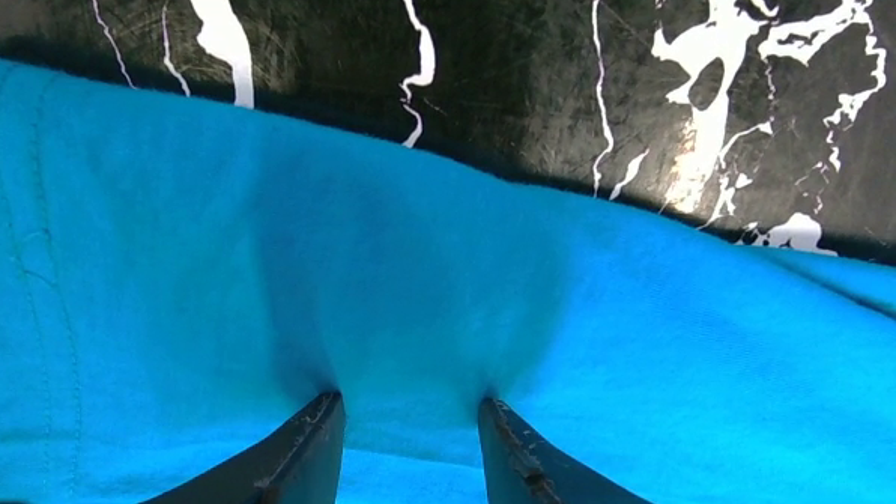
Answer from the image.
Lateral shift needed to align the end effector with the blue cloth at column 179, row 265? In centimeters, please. Left by 5 cm
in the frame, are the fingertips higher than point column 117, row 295 No
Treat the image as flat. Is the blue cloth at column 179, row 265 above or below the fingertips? Above
